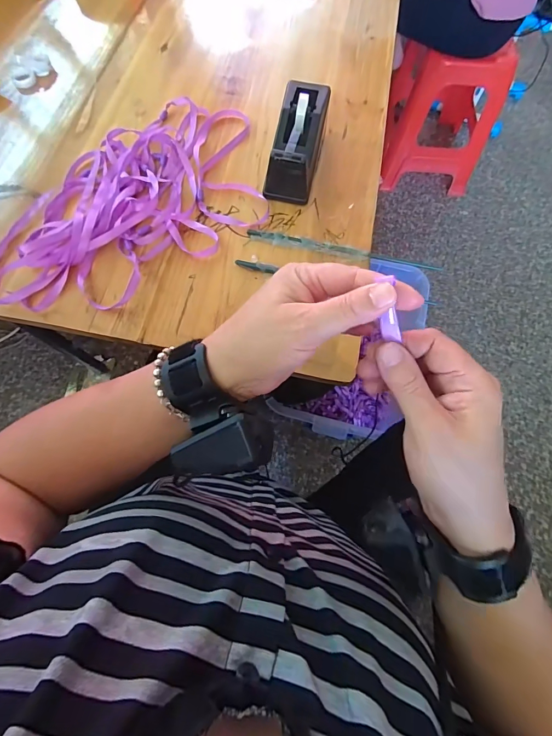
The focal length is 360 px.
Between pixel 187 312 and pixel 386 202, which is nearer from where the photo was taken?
pixel 187 312

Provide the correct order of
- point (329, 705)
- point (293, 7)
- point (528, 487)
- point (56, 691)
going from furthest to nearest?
point (528, 487) → point (293, 7) → point (329, 705) → point (56, 691)

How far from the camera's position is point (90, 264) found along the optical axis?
423 millimetres

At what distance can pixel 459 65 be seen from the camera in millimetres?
972

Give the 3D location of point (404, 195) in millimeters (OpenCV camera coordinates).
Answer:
(514, -703, 1362)

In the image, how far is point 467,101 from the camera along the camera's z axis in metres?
1.33

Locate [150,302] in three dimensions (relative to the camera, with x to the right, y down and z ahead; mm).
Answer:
(-145, -81, 414)

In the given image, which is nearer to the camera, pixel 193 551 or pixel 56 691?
pixel 56 691

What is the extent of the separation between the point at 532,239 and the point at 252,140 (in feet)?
4.24

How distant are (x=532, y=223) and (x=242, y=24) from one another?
128.5cm

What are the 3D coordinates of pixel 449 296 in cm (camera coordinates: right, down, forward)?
(59.7, -26.1, 122.5)

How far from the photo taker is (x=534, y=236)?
1297mm

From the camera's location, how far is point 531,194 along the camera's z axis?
54.02 inches

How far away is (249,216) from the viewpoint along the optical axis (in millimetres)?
445

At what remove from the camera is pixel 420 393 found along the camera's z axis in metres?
0.22

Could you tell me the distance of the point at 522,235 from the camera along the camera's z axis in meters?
1.30

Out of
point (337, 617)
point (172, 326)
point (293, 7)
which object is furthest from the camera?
point (293, 7)

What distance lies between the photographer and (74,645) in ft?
0.60

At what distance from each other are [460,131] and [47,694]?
6.306 ft

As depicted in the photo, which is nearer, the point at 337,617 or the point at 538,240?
the point at 337,617

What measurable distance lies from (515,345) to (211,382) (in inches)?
49.32

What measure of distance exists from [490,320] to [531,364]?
0.18 meters

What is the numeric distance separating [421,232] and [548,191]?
59.1 cm
